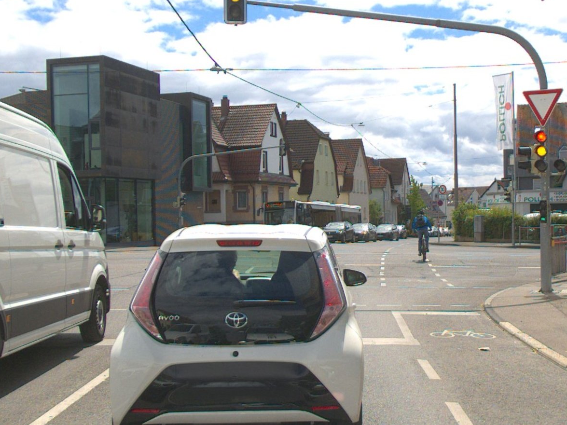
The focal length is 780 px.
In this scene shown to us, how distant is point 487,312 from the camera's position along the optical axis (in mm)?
12903

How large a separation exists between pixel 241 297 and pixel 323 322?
0.53 m

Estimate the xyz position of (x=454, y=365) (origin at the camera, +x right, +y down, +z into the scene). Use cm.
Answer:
(183, 157, 824)

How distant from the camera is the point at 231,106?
67023 mm

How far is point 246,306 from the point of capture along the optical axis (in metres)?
4.80

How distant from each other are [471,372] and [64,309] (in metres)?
4.34

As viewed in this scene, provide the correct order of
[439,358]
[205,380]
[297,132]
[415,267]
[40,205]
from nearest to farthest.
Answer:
[205,380], [40,205], [439,358], [415,267], [297,132]

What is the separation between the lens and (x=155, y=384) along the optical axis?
4809 mm

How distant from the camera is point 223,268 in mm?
5779

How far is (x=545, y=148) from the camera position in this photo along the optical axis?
253 ft

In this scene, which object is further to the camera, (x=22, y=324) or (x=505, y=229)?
(x=505, y=229)

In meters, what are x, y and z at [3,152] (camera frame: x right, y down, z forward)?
(-2.51, -0.52, 7.27)

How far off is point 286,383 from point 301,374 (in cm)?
10

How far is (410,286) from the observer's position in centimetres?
1810

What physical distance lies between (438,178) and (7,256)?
46.6m

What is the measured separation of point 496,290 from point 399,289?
218 centimetres

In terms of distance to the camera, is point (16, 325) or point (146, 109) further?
point (146, 109)

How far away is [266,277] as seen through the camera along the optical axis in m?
4.97

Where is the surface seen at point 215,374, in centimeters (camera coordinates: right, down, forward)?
(-40, 93, 475)

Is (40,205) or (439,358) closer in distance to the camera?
(40,205)

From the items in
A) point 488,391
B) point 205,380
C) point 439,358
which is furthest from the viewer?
point 439,358

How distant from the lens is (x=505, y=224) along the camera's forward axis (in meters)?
45.6

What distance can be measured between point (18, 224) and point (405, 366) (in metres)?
4.06
